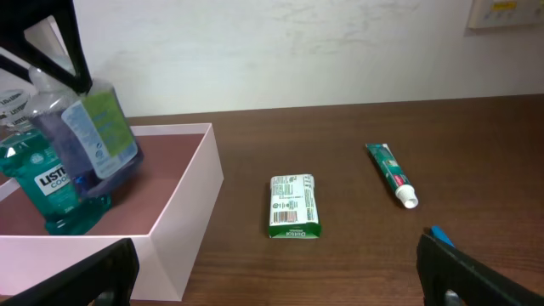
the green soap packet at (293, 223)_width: 5 centimeters
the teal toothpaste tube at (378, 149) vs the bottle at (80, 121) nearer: The bottle
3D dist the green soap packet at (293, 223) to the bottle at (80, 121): 23 centimeters
